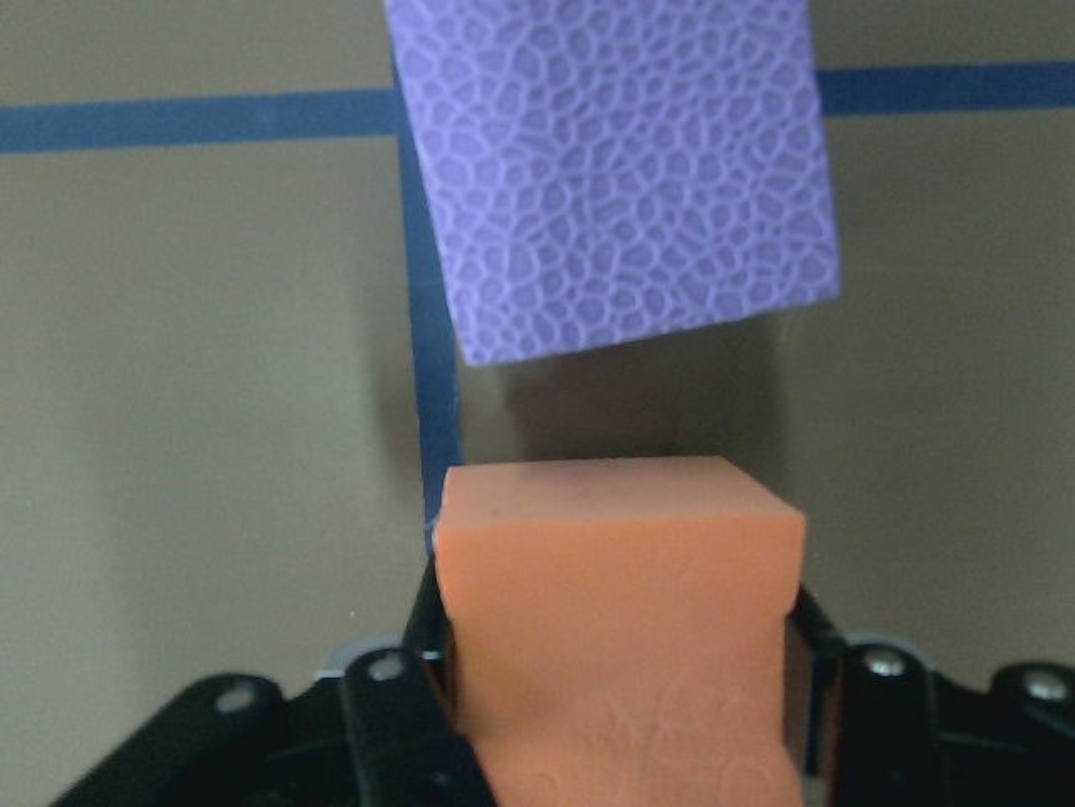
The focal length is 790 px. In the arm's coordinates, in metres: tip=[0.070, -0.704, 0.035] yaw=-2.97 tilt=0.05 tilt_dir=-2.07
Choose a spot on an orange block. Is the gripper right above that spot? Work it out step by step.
Orange block: at (622, 572)
Spot straight below the gripper: (607, 591)
Error right in the picture ≈ 0.001 m
Error up in the picture ≈ 0.015 m
Picture right, in the arm's axes = (cos(yaw), sin(yaw)) = (cos(-2.97), sin(-2.97)) = (-0.985, -0.171)
Picture up, in the arm's axes = (-sin(yaw), cos(yaw)) = (0.171, -0.985)
Move = error right × picture right + error up × picture up = 0.001 × (-0.985, -0.171) + 0.015 × (0.171, -0.985) = (0.002, -0.015) m
New position = tip + move = (0.070, -0.704) + (0.002, -0.015) = (0.072, -0.719) m
Length of the move = √(0.002² + (-0.015)²) = 0.015 m
Lined up (within 0.02 m)? 0.015 < 0.02, so yes
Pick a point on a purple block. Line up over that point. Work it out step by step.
Purple block: at (615, 167)
Spot straight below the gripper: (607, 591)
Error right in the picture ≈ 0.000 m
Error up in the picture ≈ 0.079 m
Picture right, in the arm's axes = (cos(yaw), sin(yaw)) = (cos(-2.97), sin(-2.97)) = (-0.985, -0.171)
Picture up, in the arm's axes = (-sin(yaw), cos(yaw)) = (0.171, -0.985)
Move = error right × picture right + error up × picture up = 0.000 × (-0.985, -0.171) + 0.079 × (0.171, -0.985) = (0.014, -0.078) m
New position = tip + move = (0.070, -0.704) + (0.014, -0.078) = (0.084, -0.782) m
Length of the move = √(0.014² + (-0.078)²) = 0.079 m
Lined up to begin with (within 0.02 m)? 0.079 ≥ 0.02, so no
